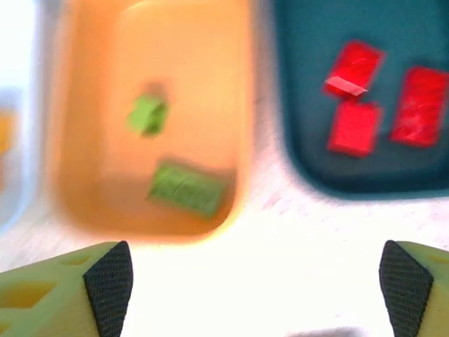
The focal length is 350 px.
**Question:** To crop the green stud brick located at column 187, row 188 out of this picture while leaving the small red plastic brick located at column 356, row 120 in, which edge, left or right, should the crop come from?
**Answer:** left

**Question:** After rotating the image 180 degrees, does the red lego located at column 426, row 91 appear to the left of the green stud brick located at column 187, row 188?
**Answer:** yes

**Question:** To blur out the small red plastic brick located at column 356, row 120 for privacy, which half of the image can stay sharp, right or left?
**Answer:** left

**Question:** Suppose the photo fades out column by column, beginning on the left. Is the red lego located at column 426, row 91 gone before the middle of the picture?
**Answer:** no

